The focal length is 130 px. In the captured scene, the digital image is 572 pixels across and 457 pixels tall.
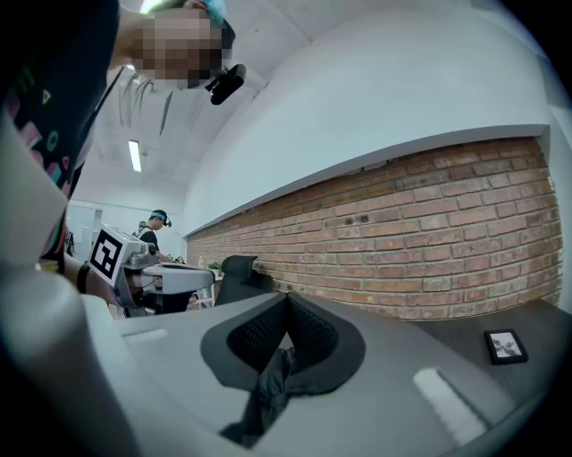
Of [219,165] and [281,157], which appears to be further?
[219,165]

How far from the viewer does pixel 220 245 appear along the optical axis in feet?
5.160

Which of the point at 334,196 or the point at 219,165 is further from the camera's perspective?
the point at 219,165

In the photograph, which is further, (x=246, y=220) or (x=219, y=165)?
(x=219, y=165)

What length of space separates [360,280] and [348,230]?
0.239 m

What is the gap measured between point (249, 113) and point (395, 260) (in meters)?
1.742

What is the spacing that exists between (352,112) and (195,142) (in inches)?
115.77

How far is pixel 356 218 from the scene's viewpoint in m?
0.587

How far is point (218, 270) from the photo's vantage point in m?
1.437

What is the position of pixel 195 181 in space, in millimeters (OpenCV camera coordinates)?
(-2069, -1017, 2605)

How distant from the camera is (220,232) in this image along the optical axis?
5.233 ft

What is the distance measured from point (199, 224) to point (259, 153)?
1.611m

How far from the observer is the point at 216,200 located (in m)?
1.416

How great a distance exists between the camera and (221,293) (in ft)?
3.088

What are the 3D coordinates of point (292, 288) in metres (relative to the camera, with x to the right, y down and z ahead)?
(0.033, 0.384, 0.790)

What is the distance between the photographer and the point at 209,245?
1862 millimetres

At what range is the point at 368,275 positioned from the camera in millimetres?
524
